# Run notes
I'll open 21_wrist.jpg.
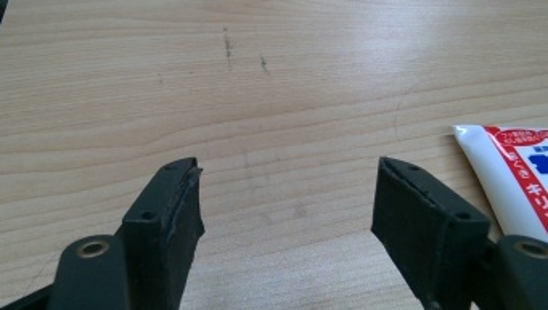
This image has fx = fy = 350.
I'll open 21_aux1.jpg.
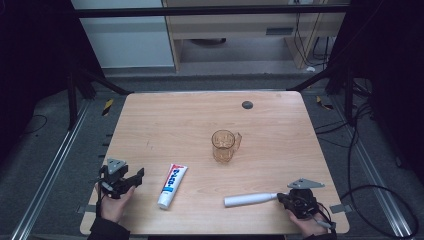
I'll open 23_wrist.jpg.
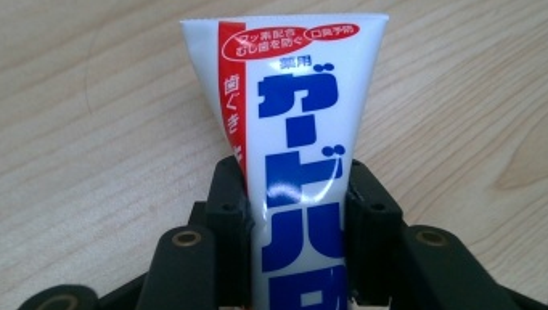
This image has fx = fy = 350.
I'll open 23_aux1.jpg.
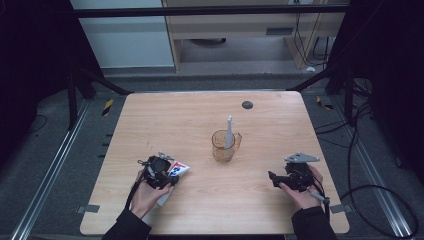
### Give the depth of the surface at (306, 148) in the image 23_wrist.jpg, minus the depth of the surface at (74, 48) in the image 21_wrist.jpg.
-13.3 centimeters

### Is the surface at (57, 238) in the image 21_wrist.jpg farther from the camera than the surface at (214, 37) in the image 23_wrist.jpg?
yes

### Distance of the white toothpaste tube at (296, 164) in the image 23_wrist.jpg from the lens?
8.4 centimeters

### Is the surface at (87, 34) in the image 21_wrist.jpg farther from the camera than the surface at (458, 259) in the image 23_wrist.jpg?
yes

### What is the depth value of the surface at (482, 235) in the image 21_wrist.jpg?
7.3 centimeters

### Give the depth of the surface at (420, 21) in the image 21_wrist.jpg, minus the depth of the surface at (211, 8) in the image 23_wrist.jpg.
10.9 centimeters

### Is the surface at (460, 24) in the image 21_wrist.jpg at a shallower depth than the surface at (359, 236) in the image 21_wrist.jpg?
no

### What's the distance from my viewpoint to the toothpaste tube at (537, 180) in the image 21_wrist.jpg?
15.2 centimeters

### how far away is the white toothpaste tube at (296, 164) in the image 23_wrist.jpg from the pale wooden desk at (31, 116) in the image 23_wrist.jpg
10.3 centimeters

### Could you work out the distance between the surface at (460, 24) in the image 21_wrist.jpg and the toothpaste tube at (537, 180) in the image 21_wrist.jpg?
14.2 centimeters

